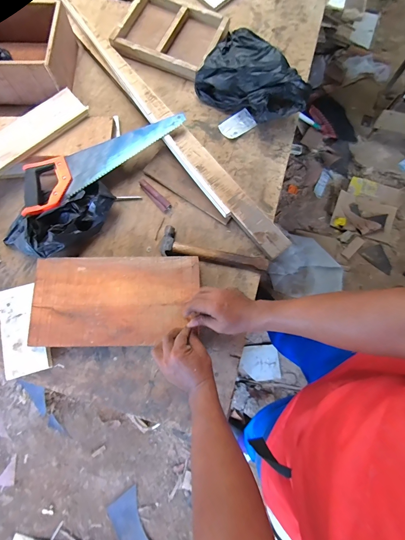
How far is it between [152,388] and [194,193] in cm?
46.0

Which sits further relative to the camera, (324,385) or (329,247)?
(329,247)

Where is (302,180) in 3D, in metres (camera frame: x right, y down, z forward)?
(0.563, -0.509, 1.578)

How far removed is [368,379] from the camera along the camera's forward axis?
16.59 inches

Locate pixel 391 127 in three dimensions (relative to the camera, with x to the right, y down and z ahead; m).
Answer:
(1.006, -0.763, 1.490)

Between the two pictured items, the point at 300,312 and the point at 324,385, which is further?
the point at 324,385

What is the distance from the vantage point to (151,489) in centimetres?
124.4

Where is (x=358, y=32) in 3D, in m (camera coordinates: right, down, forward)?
(1.095, -1.676, 1.955)

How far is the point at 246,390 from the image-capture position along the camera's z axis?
131.7 cm

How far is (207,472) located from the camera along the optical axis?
14.62 inches

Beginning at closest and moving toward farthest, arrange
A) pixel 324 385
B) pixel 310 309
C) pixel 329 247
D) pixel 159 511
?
1. pixel 310 309
2. pixel 324 385
3. pixel 159 511
4. pixel 329 247

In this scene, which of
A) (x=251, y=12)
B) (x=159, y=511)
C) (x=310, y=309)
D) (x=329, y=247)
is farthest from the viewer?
(x=329, y=247)

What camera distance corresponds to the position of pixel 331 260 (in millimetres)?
1443

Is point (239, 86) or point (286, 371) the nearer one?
point (239, 86)

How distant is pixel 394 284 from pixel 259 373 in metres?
0.821

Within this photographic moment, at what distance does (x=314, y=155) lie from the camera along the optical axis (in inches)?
61.74

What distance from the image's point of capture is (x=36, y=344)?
1.901ft

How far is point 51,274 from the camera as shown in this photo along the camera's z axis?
1.993ft

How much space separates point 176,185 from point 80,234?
0.257 m

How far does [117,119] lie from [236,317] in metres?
0.611

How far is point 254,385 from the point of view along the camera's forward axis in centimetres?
133.3

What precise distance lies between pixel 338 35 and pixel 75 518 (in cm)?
293.1

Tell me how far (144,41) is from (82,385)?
932 millimetres
